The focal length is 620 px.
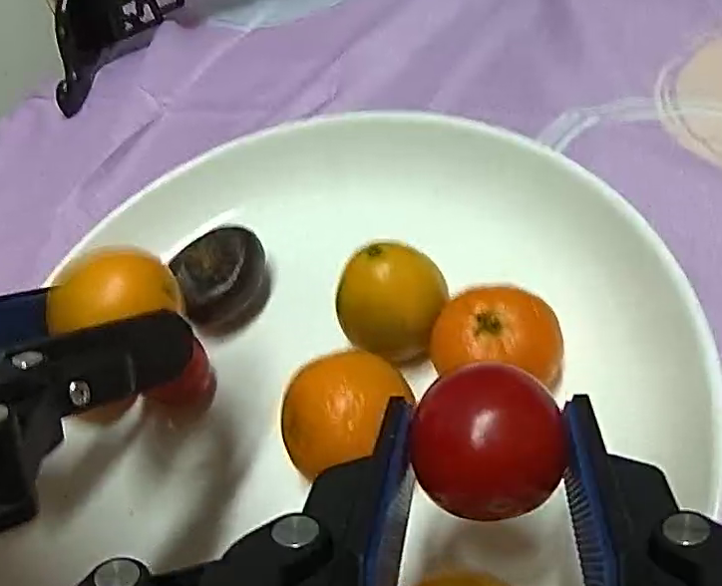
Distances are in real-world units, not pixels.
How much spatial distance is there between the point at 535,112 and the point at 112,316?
0.706 ft

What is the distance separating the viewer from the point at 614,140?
0.249m

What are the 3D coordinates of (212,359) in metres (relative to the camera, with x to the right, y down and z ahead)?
(-0.056, 0.025, 0.225)

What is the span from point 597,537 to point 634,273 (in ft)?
0.379

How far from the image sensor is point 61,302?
0.513 ft

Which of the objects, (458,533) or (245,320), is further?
(245,320)

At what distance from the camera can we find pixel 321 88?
336 millimetres

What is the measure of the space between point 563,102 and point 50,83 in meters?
0.471

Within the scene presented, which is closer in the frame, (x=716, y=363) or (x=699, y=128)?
(x=716, y=363)

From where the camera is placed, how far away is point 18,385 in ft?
0.337

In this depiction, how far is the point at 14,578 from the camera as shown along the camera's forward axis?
0.572 feet

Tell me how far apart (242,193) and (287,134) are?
0.103ft

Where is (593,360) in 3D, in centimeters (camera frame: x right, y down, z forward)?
(6.9, 2.1, 17.4)

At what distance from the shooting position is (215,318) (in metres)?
0.220

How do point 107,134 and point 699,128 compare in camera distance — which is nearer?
point 699,128

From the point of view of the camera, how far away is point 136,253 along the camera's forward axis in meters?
0.161

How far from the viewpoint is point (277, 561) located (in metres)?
0.075

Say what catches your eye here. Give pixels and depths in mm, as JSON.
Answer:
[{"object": "tomato", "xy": [490, 442], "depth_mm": 101}]
